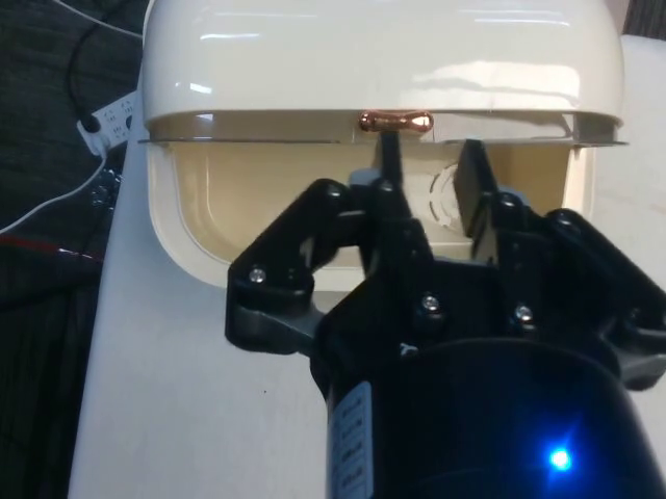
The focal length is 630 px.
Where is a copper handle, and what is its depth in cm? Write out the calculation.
Pixel: (419, 122)
Edges: (359, 121), (433, 122)
Span in pixels = sqrt((433 - 359)^2 + (122 - 121)^2) = 74 px
Real span ≈ 4.3 cm
Distance from the camera = focal length * real span / span in pixels = 630 * 4.3 / 74 = 36.6 cm
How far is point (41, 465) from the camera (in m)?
1.373
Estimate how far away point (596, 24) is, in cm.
40.0
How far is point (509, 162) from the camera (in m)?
0.597
